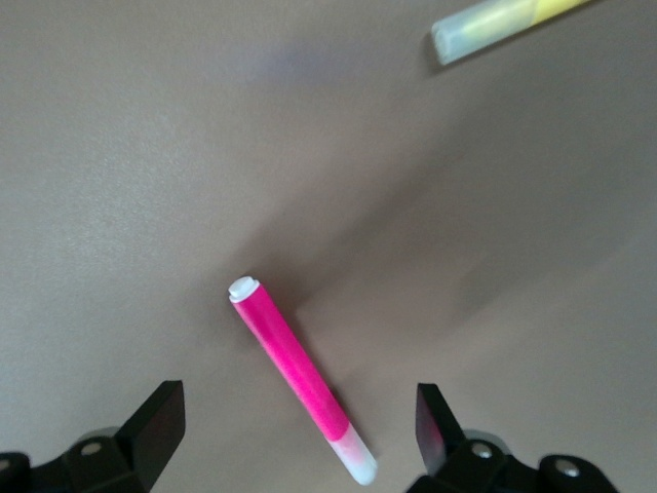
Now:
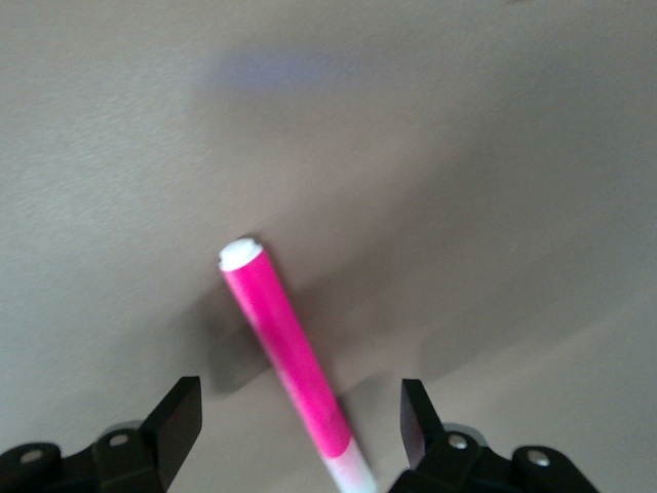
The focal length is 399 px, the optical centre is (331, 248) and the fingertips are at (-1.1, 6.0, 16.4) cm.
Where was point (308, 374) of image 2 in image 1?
[305, 373]
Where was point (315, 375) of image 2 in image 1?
[311, 373]
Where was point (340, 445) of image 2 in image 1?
[340, 429]
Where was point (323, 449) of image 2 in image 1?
[326, 434]
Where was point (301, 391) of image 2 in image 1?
[301, 387]
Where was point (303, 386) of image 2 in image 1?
[301, 381]
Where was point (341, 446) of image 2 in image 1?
[341, 430]
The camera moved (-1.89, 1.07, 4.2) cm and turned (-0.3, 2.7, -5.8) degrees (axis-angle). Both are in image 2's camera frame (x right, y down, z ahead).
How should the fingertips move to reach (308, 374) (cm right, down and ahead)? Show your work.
Same point in image 1: (305, 373)
Lens distortion: small
Corrected for the turn = (305, 373) rotated by (0.3, -2.7, 5.8) degrees = (274, 367)
Disparity in x = 274 − 308 = -34 px
Pixels from centre = 274 − 331 = -57 px
Depth = (focal length × move right − pixels from centre × move ahead) ÷ disparity = (399 × (-1.89) − (-57) × 4.2) ÷ (-34) = (-754.11 − (-239.4)) ÷ (-34) = -514.71 ÷ (-34) = 15.1 cm
Right of the camera = (x − centre x) × depth ÷ focal length = (308 − 331) × 15.1 ÷ 399 = -0.9 cm
Down from the camera = (y − centre y) × depth ÷ focal length = (374 − 248) × 15.1 ÷ 399 = 4.8 cm
From the fingertips = (right, down, depth) − fingertips = (-0.9, 4.8, 15.1) − (-1.1, 6.0, 16.4) = (0.2, -1.2, -1.3) cm
Between the fingers? maybe
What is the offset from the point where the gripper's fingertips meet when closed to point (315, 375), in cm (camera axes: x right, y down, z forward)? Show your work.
Same point in image 1: (311, 373)
Lens distortion: small
Corrected for the turn = (311, 373) rotated by (0.3, -2.7, 5.8) degrees = (280, 368)
Disparity in x = 280 − 315 = -35 px
Pixels from centre = 280 − 331 = -51 px
Depth = (focal length × move right − pixels from centre × move ahead) ÷ disparity = (399 × (-1.89) − (-51) × 4.2) ÷ (-35) = (-754.11 − (-214.2)) ÷ (-35) = -539.91 ÷ (-35) = 15.4 cm
Right of the camera = (x − centre x) × depth ÷ focal length = (315 − 331) × 15.4 ÷ 399 = -0.6 cm
Down from the camera = (y − centre y) × depth ÷ focal length = (375 − 248) × 15.4 ÷ 399 = 4.9 cm
From the fingertips = (right, down, depth) − fingertips = (-0.6, 4.9, 15.4) − (-1.1, 6.0, 16.4) = (0.5, -1.1, -1.0) cm
Between the fingers? maybe
